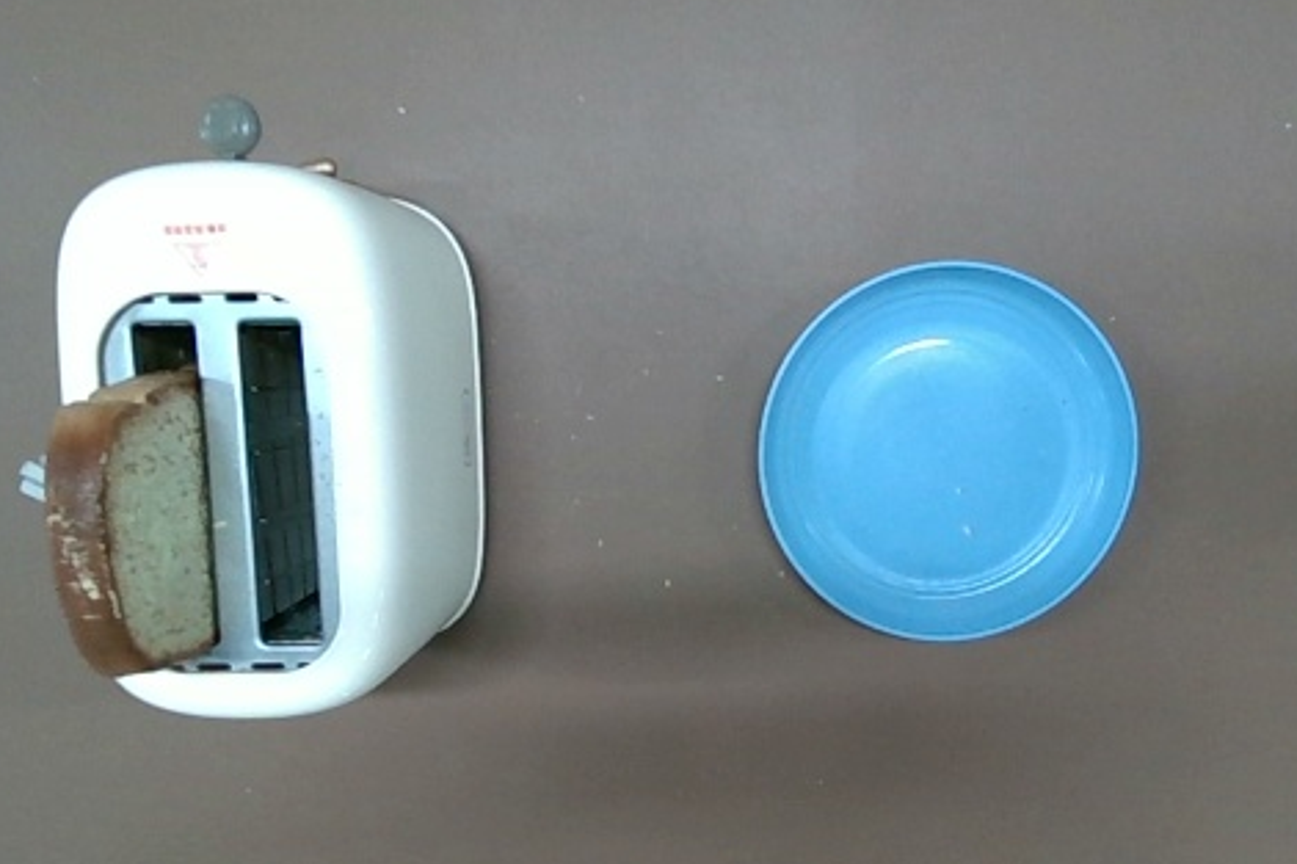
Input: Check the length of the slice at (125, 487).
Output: 10.3 cm end to end.
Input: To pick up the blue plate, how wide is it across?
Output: Roughly 19.7 cm.
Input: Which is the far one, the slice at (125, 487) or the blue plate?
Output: The blue plate, I'd say.
